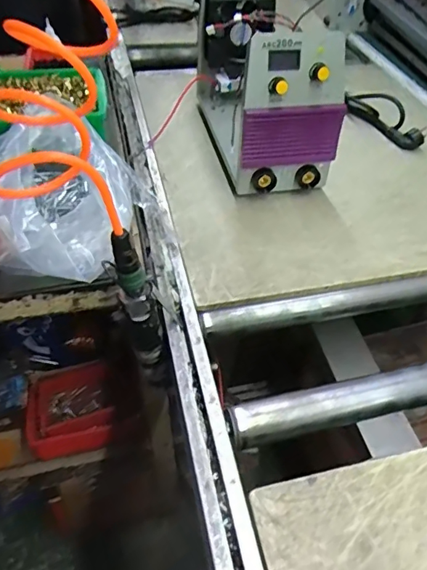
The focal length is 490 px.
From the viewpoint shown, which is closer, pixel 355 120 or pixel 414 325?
pixel 355 120

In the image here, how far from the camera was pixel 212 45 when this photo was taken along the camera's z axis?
2.920ft

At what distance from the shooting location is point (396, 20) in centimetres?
124.6

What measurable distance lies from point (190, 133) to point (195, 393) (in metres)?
0.533

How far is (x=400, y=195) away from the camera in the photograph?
0.799 metres

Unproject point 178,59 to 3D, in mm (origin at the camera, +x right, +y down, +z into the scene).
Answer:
(-94, -607, 1295)

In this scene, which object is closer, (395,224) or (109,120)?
(395,224)

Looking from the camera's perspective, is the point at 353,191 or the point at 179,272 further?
the point at 353,191

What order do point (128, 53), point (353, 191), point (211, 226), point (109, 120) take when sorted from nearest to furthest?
point (211, 226), point (353, 191), point (109, 120), point (128, 53)

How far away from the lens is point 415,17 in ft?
3.822

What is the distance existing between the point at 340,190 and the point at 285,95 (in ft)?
0.675

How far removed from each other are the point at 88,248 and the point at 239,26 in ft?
1.704

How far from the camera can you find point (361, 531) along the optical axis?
43.9cm

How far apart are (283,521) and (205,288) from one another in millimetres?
295

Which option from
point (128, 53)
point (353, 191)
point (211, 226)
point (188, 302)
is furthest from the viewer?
point (128, 53)

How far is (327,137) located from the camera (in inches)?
27.79

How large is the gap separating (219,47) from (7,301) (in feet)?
1.987

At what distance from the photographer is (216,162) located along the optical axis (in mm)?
852

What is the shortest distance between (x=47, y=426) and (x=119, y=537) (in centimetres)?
41.6

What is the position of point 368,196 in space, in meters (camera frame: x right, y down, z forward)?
(0.259, -0.147, 0.795)

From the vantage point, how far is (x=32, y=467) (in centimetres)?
88.0

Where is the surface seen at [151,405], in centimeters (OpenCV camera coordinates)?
(-10.4, 20.2, 83.4)

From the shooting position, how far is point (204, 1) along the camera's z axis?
87.0 cm
